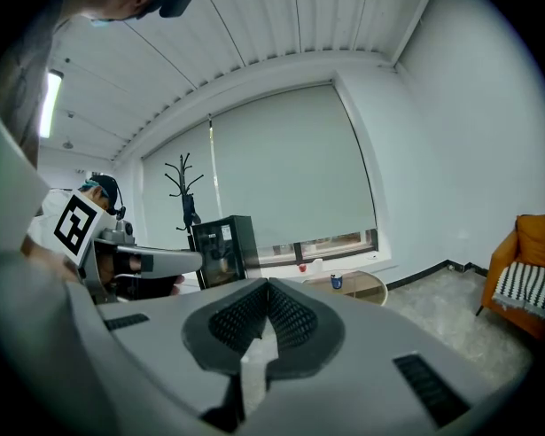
Prompt: What's the camera depth reading for the spot at pixel <348, 170>, in m? Answer in a sentence.
Response: The spot at pixel <348, 170> lies at roughly 1.24 m from the camera.

Prompt: Estimate the distance between the camera and the spot at pixel <362, 140>. [m] Answer in a sentence.
Response: The z-distance from the camera to the spot at pixel <362, 140> is 1.11 m.

Prompt: Estimate how far from the lens the spot at pixel <253, 200> is. [m] Answer in a sentence.
Response: The spot at pixel <253, 200> is at a depth of 1.45 m.

Prompt: Using depth, how far is the spot at pixel <276, 209> from the spot at pixel <253, 200>, in m? Answer in a sentence.
Response: The Euclidean distance from the spot at pixel <276, 209> to the spot at pixel <253, 200> measures 0.28 m.

Prompt: Tell me how far into the scene the spot at pixel <277, 156> sits, measured from the camera. [m] Answer in a sentence.
Response: Measured from the camera, the spot at pixel <277, 156> is 1.37 m away.

Prompt: Does the spot at pixel <268, 179> fall at a range of less than 0.65 m from the camera? Write 1 for yes and 0 for no.
Response: 0

Prompt: distance the spot at pixel <362, 140> and the spot at pixel <348, 170>
[m] Answer in a sentence.
Response: The segment joining the spot at pixel <362, 140> and the spot at pixel <348, 170> has a length of 0.36 m.

